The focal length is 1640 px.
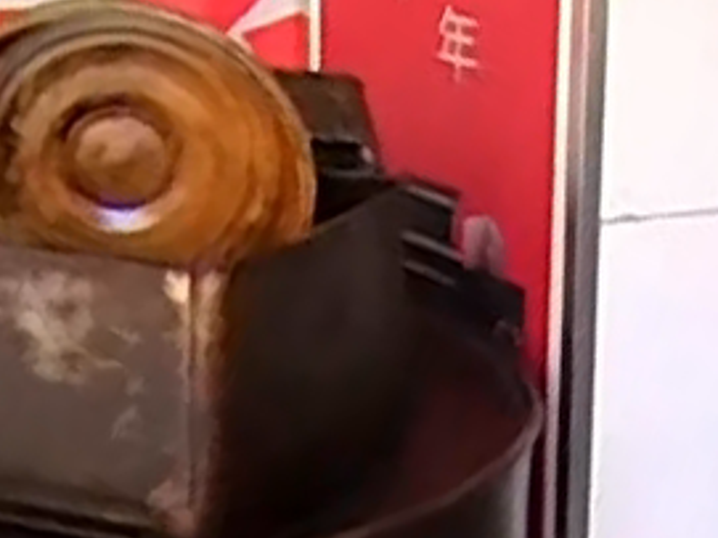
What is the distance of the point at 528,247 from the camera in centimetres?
115.9

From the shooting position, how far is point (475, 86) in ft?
3.974

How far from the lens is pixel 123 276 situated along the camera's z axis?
826mm

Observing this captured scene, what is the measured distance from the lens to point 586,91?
108.2cm

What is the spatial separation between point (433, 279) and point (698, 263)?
0.217 m

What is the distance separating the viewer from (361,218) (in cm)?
93.2

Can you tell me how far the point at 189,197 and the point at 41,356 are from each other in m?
0.172

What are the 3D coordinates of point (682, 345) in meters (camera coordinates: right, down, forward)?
(0.233, 0.056, 1.171)

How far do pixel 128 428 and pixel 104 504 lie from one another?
46 millimetres

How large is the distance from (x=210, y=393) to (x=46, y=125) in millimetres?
245

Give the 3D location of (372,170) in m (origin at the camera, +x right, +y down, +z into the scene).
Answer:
(0.009, -0.061, 1.033)

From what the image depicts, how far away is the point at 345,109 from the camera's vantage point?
1.066 meters

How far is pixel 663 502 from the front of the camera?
120.9 centimetres

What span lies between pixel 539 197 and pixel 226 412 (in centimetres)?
38.3

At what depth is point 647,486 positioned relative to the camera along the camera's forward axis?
1.200m

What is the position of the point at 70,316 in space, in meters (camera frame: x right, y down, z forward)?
(-0.138, 0.023, 0.838)

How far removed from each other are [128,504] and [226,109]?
261mm

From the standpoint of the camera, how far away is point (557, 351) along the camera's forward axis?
3.727 ft
